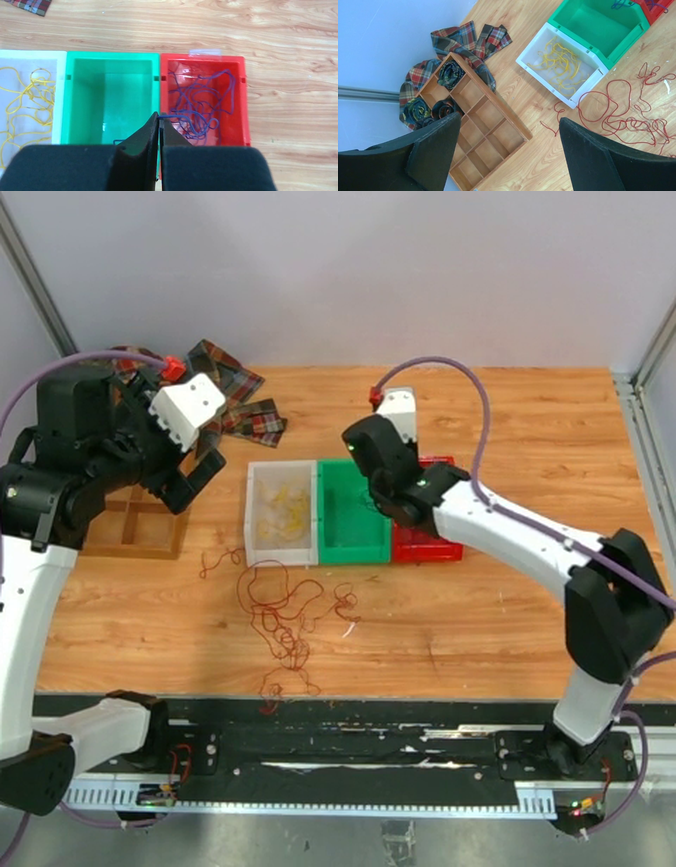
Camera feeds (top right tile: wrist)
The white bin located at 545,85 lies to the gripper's right.
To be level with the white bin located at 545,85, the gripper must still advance 0.199 m.
